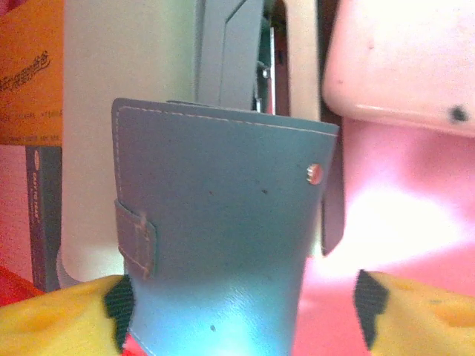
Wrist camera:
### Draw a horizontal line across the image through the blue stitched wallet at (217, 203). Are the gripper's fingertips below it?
Yes

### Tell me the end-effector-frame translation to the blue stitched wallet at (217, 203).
Left: 0.009 m, up: 0.023 m and forward: 0.014 m

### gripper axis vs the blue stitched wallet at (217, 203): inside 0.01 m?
No

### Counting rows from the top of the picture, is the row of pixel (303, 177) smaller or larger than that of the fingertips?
Smaller

